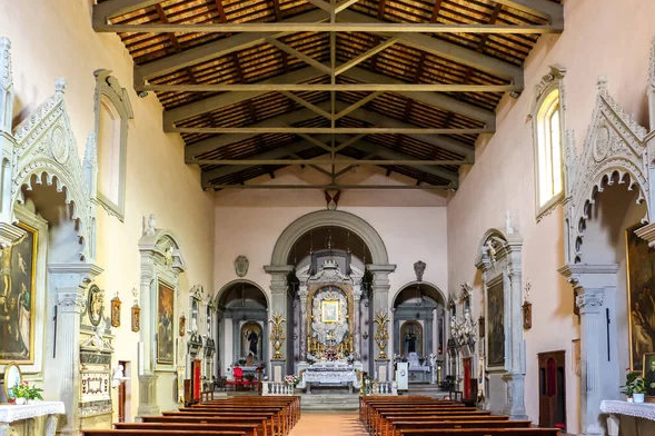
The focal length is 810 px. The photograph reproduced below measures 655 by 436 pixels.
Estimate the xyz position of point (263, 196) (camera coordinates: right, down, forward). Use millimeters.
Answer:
(-2399, -806, 30295)

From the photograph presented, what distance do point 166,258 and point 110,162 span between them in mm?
4146

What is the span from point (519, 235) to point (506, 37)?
4.48 metres

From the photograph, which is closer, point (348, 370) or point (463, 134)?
point (463, 134)

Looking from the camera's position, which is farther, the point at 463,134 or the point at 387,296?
the point at 387,296

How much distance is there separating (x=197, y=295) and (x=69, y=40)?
12334 millimetres

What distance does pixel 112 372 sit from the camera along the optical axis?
54.5 ft

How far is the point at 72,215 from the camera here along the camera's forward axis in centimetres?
1235

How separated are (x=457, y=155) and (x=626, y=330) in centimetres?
1384

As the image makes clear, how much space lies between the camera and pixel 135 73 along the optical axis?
18.3 metres

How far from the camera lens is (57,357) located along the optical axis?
12927 mm

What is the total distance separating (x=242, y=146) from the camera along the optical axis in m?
26.6

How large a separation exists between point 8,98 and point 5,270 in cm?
289

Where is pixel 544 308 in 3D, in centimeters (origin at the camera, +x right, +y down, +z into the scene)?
(447, 187, 1680)

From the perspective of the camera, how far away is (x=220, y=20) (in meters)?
17.5

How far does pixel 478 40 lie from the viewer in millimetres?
17784

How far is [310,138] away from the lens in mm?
25078

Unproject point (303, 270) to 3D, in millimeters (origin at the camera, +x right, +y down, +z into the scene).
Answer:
(-954, 2060, 31765)

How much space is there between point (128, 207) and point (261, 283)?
480 inches

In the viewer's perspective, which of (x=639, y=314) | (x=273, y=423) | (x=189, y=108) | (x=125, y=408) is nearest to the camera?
(x=639, y=314)

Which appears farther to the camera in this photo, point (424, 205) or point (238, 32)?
point (424, 205)

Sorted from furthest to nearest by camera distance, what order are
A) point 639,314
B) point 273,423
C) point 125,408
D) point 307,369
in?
point 307,369
point 125,408
point 273,423
point 639,314

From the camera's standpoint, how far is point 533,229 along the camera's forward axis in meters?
17.7
